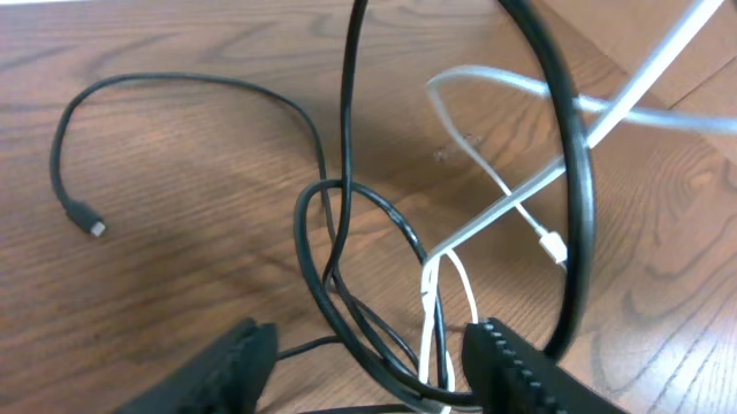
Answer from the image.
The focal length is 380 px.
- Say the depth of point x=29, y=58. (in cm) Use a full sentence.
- Point x=29, y=58 appears at a camera distance of 30.3 cm.
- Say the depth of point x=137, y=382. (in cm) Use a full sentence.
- Point x=137, y=382 appears at a camera distance of 21.3 cm.
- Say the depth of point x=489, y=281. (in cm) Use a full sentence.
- Point x=489, y=281 appears at a camera distance of 33.3 cm.
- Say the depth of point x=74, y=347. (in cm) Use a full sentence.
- Point x=74, y=347 appears at a camera distance of 21.2 cm.
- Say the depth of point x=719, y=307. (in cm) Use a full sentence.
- Point x=719, y=307 appears at a camera distance of 41.5 cm.
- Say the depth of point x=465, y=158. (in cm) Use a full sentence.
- Point x=465, y=158 appears at a camera distance of 41.2 cm.
